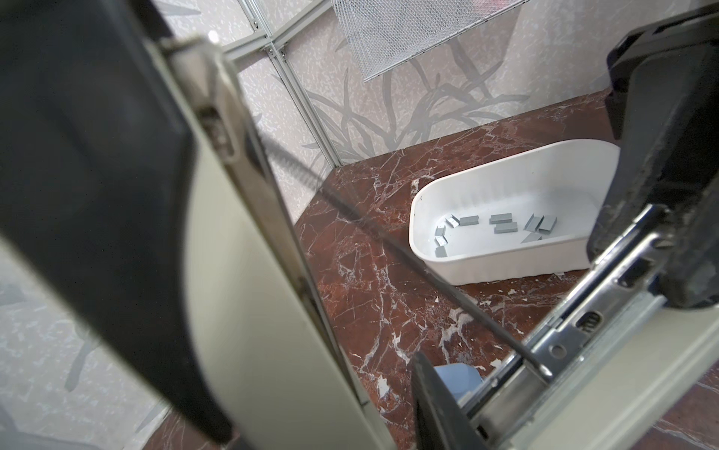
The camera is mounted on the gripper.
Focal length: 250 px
> Is the strip of image to the left of the staples narrower than the strip to its right? Format: JSON
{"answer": "no"}
> If the staples were pushed directly toward the centre of the photo, which way would it move in the image, left or right? Format: JSON
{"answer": "left"}
